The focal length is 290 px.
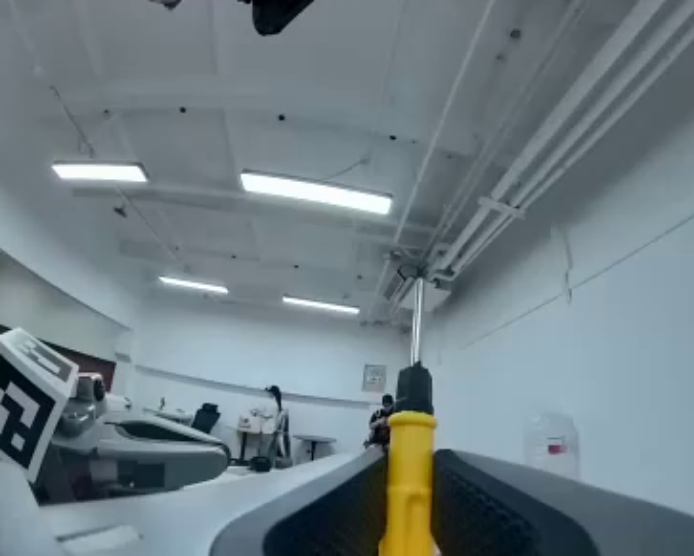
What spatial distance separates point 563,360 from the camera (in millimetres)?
1453

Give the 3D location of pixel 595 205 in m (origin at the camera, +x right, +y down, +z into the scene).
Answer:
(1.519, -0.517, 1.393)

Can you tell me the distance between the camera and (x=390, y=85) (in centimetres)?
205.3

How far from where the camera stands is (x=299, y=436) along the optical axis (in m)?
4.249

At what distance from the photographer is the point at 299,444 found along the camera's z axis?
4468 millimetres

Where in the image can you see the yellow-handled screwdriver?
(408, 537)

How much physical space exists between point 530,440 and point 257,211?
11.012 ft

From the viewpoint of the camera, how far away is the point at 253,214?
3.320 metres

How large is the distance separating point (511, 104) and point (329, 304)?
330.9cm

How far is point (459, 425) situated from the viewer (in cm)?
268.2

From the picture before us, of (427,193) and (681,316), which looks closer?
(681,316)

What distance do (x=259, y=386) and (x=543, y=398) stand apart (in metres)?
4.389

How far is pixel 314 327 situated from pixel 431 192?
327.4 centimetres

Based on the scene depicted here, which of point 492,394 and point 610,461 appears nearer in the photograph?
point 610,461

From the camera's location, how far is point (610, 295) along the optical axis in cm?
117.4

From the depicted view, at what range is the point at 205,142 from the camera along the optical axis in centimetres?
280.5

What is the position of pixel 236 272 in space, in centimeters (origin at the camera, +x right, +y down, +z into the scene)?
(-180.8, -11.2, 479.7)

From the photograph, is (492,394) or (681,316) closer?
(681,316)
